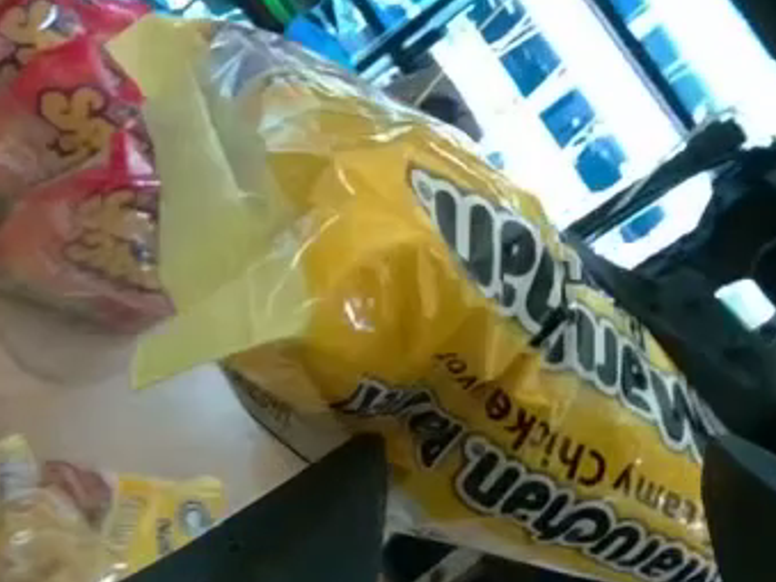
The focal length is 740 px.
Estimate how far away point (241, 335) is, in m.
0.085
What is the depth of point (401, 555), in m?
0.254
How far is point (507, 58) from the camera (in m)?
3.367
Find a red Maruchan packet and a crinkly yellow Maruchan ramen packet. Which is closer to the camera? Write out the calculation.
Red Maruchan packet: at (42, 129), depth ≈ 38.0 cm
Crinkly yellow Maruchan ramen packet: at (378, 287), depth ≈ 8.9 cm
Comparison: 8.9 < 38.0
Closer to the camera: crinkly yellow Maruchan ramen packet
